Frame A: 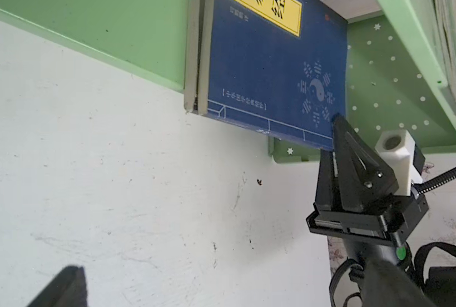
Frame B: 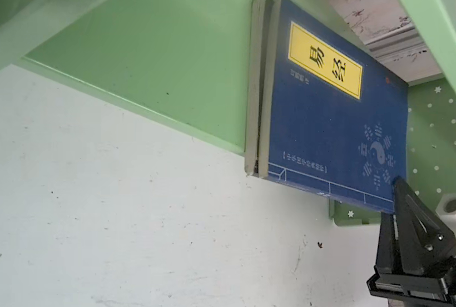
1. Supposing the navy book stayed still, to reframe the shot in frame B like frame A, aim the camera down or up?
down
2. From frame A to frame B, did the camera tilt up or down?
up
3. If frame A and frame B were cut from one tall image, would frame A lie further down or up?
down
